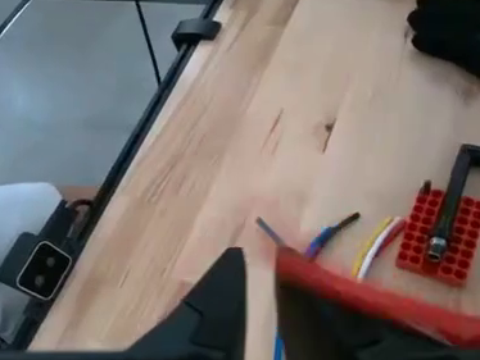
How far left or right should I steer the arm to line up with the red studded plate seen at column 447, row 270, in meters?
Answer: Right 0.15 m
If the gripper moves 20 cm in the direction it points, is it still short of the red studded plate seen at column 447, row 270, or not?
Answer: No
